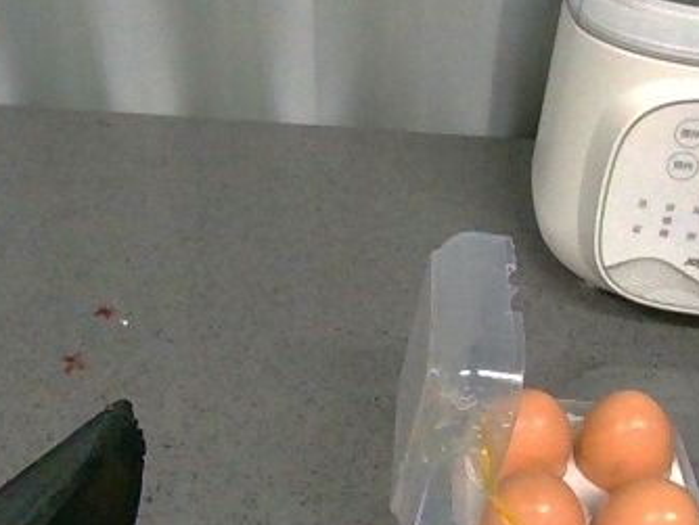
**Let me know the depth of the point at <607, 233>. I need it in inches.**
Looks like 18.1 in.

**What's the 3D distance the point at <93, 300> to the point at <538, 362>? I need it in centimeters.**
It comes to 26.7 cm.

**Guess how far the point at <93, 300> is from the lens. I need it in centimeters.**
I'd estimate 51.4 cm.

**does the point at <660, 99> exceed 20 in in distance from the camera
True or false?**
false

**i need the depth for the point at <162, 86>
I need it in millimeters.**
I'd say 741 mm.

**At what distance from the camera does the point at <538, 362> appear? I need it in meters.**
Roughly 0.468 m.

